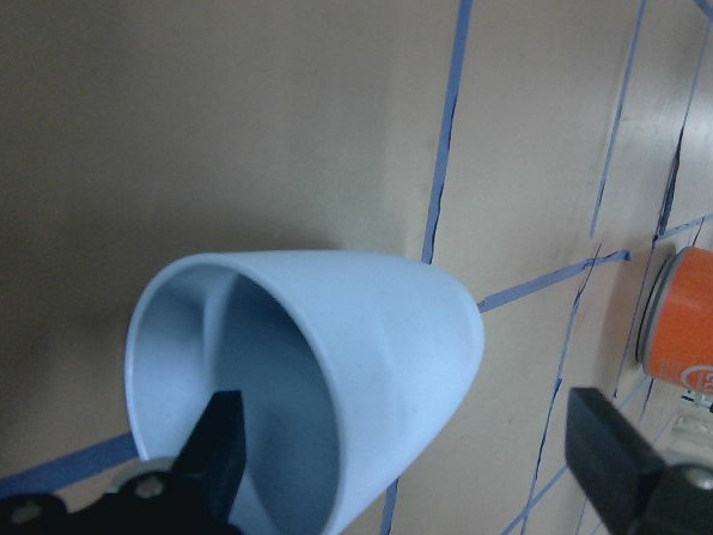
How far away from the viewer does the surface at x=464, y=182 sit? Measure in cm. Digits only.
27.8

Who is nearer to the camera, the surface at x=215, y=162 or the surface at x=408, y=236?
surface at x=215, y=162

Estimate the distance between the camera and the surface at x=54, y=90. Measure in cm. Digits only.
12.9

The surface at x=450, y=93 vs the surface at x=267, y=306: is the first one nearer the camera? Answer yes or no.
no

